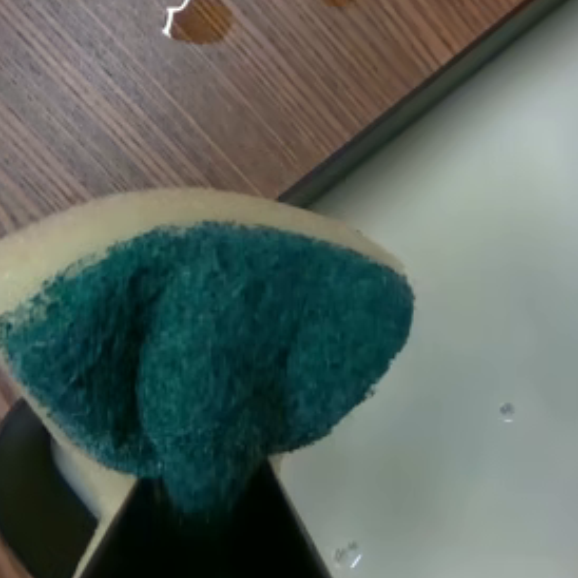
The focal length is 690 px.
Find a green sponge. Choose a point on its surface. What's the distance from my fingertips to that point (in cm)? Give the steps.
Where the fingertips would meet: pixel (205, 495), depth: about 9.5 cm
Green sponge: pixel (203, 344), depth: about 8.0 cm
Forward = object depth - fingertip depth = 8.0 - 9.5 = -1.5 cm
Right of the fingertips: about 0.0 cm
Down from the fingertips: about -2.3 cm
Distance = sqrt(forward^2 + right^2 + down^2) = sqrt((-1.5)^2 + 0.0^2 + (-2.3)^2) = 2.7 cm
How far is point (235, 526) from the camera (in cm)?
7.9
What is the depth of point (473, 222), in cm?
20.2
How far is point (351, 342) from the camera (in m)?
0.086
